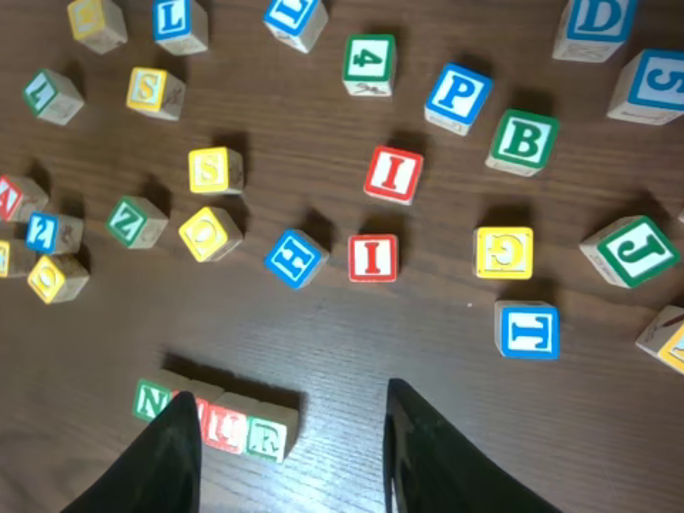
After rotating the image 180 degrees, would the yellow-faced cube at (503, 242) be shown lower than the green-edged cube at (526, 134)?
Answer: no
Which has less clearance from the photo's bottom edge, the yellow-faced cube at (503, 242) or the green-edged cube at (526, 134)?
Answer: the yellow-faced cube
Swiping the yellow-faced cube at (503, 242) toward the gripper: left or right, from the camera's view?
Answer: left
